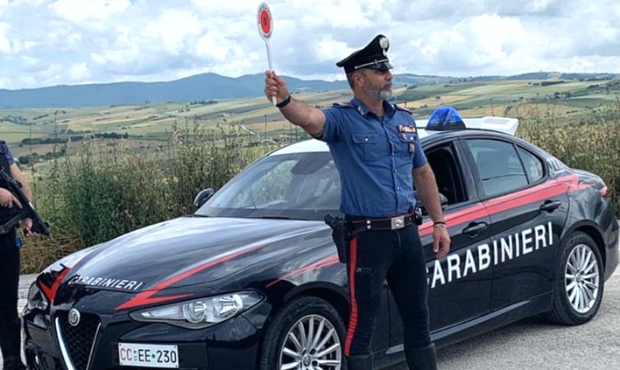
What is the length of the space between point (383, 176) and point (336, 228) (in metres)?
0.36

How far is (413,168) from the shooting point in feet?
19.3

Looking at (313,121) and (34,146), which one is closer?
(313,121)

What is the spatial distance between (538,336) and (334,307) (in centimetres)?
238

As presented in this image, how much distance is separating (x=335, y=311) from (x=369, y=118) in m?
1.15

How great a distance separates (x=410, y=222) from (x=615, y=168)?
32.5ft

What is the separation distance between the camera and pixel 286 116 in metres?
5.15

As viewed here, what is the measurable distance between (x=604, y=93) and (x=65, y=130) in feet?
30.1

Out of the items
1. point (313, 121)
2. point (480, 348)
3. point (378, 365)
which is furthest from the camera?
point (480, 348)

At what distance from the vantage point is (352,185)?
5.50m

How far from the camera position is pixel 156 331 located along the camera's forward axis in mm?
5519

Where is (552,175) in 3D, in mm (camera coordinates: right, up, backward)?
(1846, 74, -8130)

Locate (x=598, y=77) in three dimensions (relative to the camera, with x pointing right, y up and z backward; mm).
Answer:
(11335, 4231, -41990)

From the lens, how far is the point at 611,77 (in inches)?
1435

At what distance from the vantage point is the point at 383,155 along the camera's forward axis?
5.50 metres

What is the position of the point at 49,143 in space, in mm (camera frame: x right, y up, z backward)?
(-3264, 512, -13577)

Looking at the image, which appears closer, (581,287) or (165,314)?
(165,314)

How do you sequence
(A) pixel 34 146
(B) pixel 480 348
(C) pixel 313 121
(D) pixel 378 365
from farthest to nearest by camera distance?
1. (A) pixel 34 146
2. (B) pixel 480 348
3. (D) pixel 378 365
4. (C) pixel 313 121

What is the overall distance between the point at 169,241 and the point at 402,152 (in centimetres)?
160

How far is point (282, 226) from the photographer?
6.41 meters

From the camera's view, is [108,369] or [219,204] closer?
[108,369]

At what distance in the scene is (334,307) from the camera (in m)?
6.00

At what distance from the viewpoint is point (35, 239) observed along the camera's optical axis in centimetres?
1213
